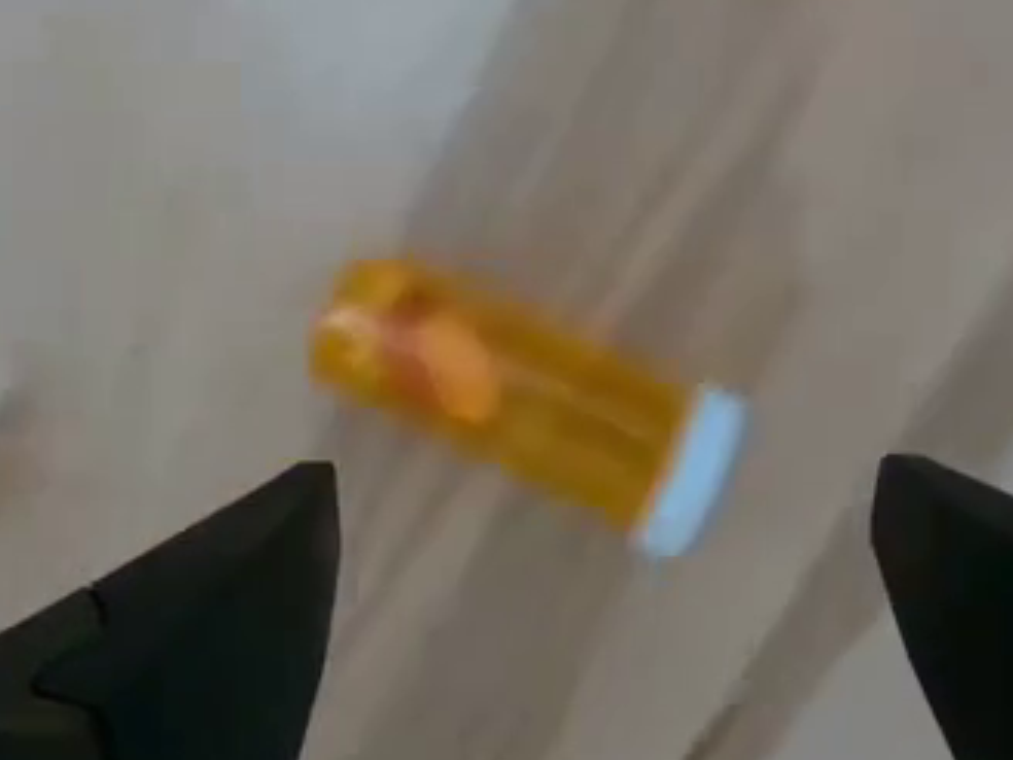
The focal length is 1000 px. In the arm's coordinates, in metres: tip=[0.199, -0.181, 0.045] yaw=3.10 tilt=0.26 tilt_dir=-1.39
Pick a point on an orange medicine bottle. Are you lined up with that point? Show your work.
Orange medicine bottle: at (523, 400)
Going straight down, the gripper lands at: (601, 427)
Error right in the picture ≈ -0.012 m
Error up in the picture ≈ 0.003 m
Picture right, in the arm's axes = (cos(yaw), sin(yaw)) = (cos(3.10), sin(3.10)) = (-0.999, 0.042)
Picture up, in the arm's axes = (-sin(yaw), cos(yaw)) = (-0.042, -0.999)
Move = error right × picture right + error up × picture up = -0.012 × (-0.999, 0.042) + 0.003 × (-0.042, -0.999) = (0.012, -0.004) m
New position = tip + move = (0.199, -0.181) + (0.012, -0.004) = (0.211, -0.185) m
Length of the move = √(0.012² + (-0.004)²) = 0.013 m
Lined up (within 0.02 m)? 0.013 < 0.02, so yes
